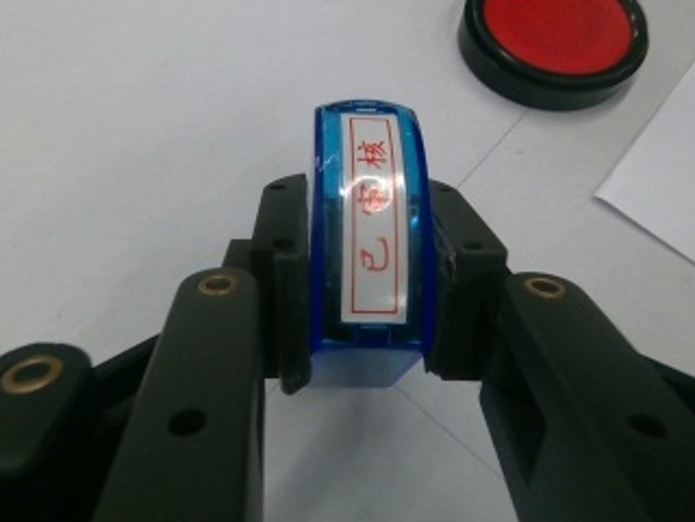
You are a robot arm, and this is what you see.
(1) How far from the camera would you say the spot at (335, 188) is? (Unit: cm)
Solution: 9.3cm
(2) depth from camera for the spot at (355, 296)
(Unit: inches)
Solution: 3.6in
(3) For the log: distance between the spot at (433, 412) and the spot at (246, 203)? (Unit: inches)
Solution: 3.5in
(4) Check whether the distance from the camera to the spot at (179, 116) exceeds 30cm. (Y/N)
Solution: N
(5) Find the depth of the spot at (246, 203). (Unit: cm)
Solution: 15.7cm
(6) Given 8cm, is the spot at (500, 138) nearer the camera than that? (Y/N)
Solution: N
